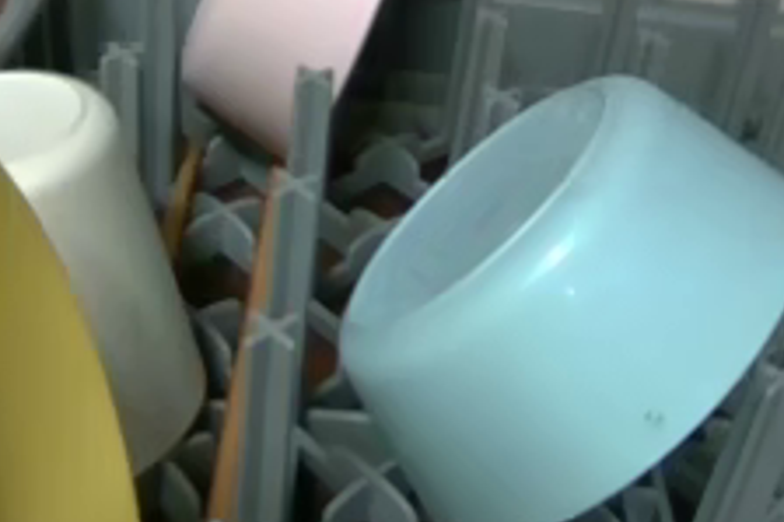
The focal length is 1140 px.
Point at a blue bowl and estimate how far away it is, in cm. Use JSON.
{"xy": [565, 299], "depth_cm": 22.6}
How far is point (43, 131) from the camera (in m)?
0.251
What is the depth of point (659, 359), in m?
0.224
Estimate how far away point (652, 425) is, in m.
0.224
